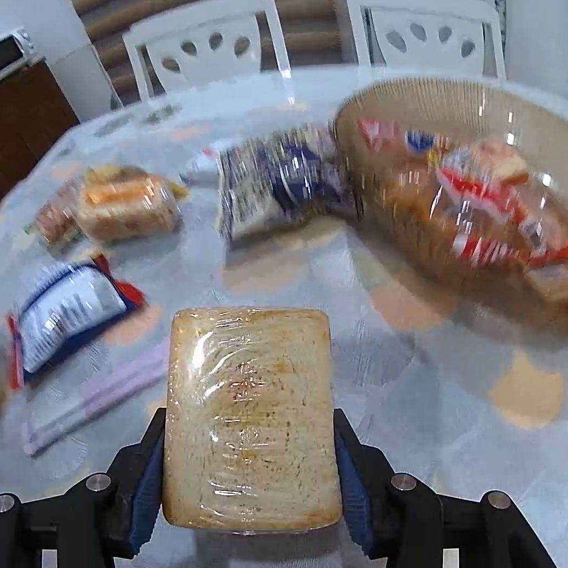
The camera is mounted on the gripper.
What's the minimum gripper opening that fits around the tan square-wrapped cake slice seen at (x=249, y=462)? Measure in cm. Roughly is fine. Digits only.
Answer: 5
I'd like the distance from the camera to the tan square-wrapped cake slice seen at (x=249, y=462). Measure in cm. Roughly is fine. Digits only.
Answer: 9
